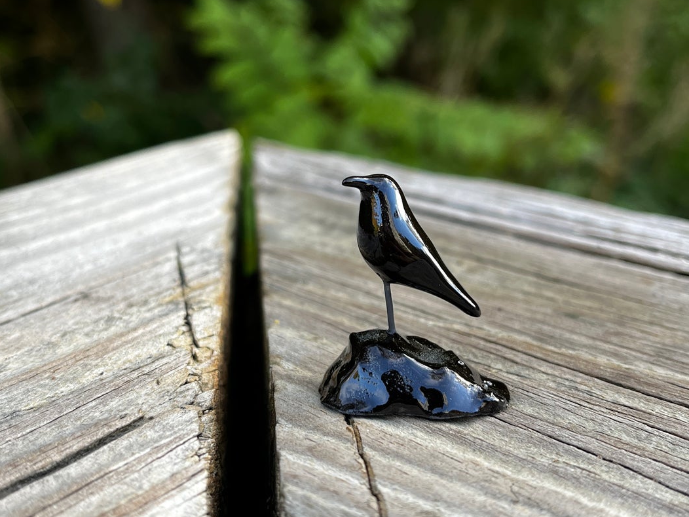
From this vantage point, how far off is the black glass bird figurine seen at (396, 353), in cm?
The black glass bird figurine seen at (396, 353) sits about 23.5 centimetres away.
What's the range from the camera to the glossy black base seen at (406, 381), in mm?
It's 230 millimetres away.
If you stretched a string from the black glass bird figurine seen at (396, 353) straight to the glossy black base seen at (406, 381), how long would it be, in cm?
Looks like 0.8 centimetres.
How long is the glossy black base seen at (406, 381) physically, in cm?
4.2 centimetres.
